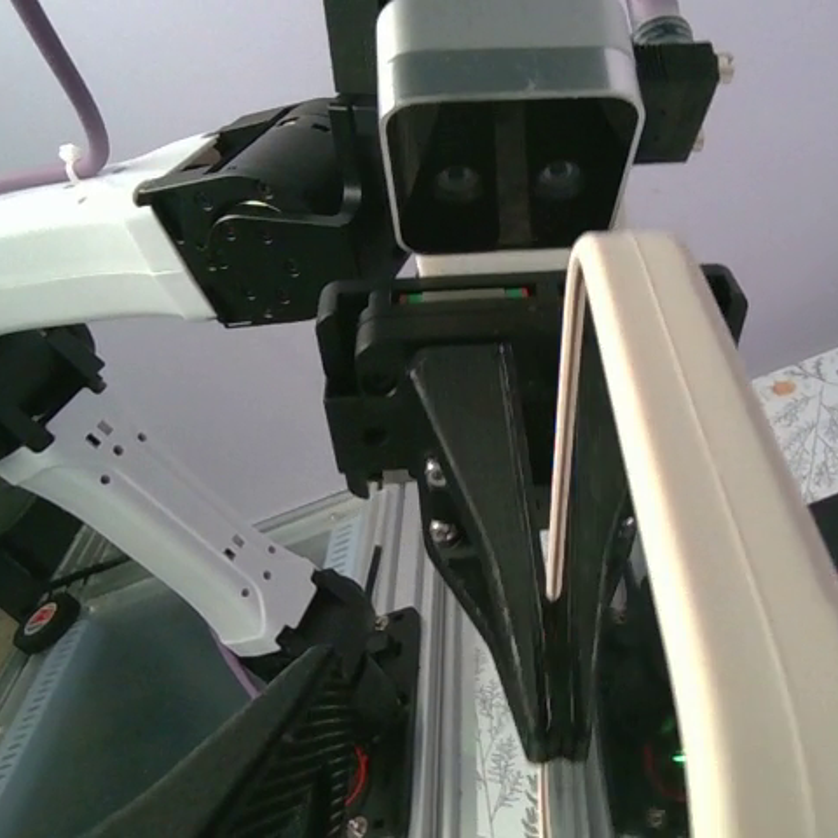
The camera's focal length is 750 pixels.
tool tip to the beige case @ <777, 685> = 53 mm
